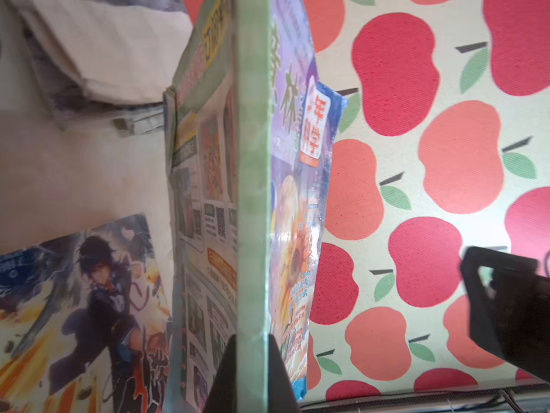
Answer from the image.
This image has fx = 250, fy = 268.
I want the one farther from the camera, the point at (146, 265) or the point at (38, 234).
the point at (146, 265)
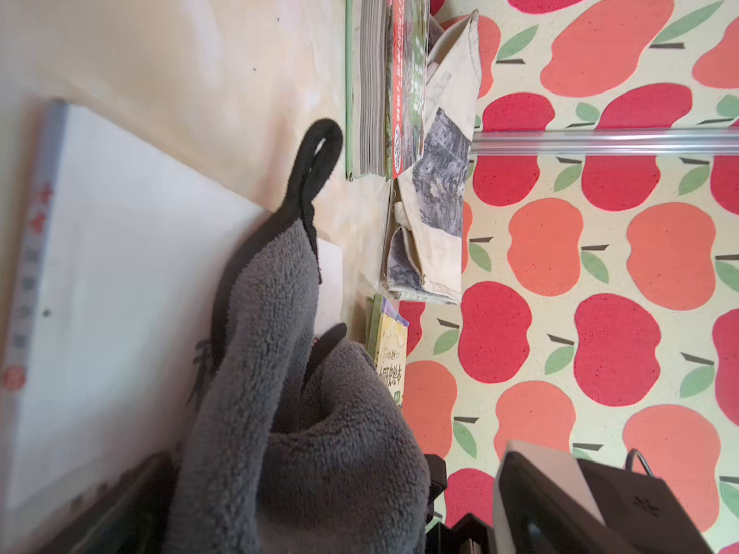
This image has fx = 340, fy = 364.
I want the one farther from the camera, the point at (452, 228) or the point at (648, 266).
the point at (648, 266)
